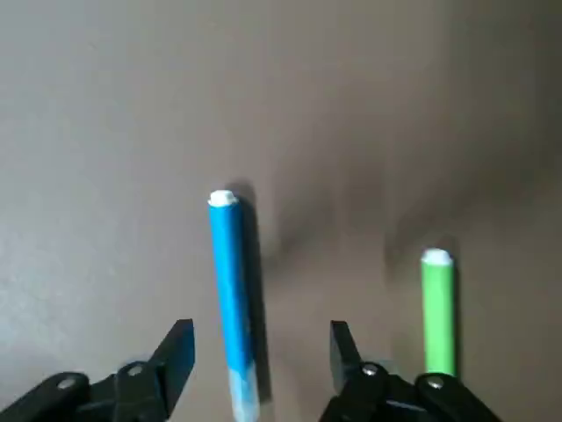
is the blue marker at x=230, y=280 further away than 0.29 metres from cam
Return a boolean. False
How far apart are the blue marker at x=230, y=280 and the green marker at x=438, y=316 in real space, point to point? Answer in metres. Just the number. 0.119
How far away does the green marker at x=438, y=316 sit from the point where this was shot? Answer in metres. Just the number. 0.191
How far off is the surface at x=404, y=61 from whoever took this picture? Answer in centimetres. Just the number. 17.7
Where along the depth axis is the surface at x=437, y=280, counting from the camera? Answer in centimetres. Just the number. 18.8
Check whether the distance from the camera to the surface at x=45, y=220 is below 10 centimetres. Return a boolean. False
